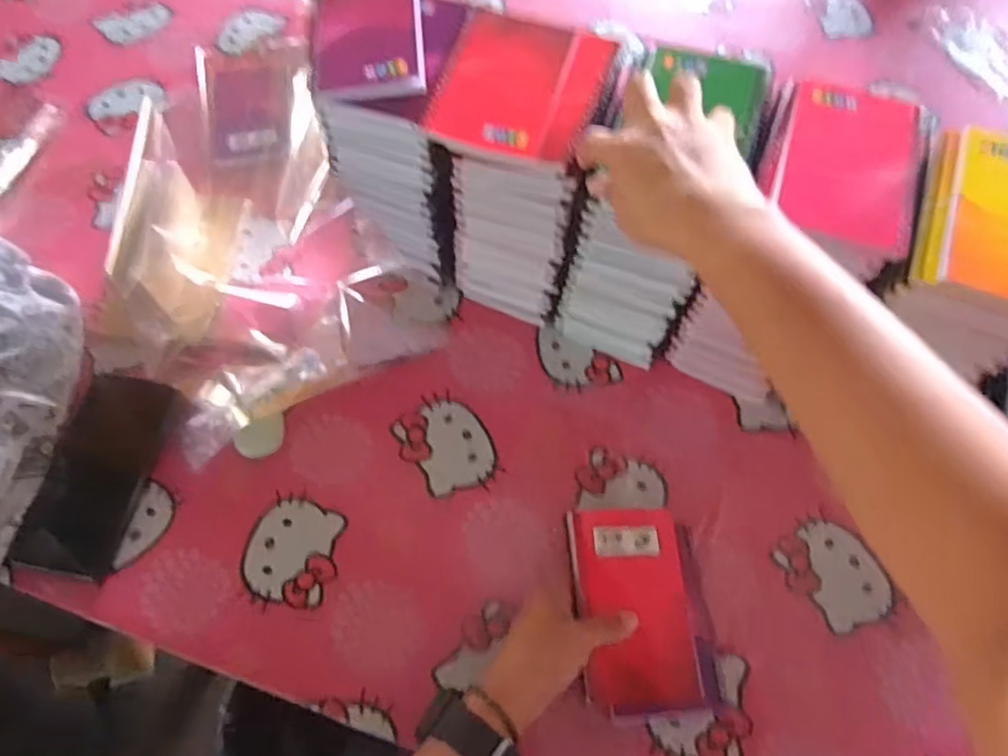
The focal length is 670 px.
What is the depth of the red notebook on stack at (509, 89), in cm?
47.5
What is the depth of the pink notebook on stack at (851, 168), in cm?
43.5
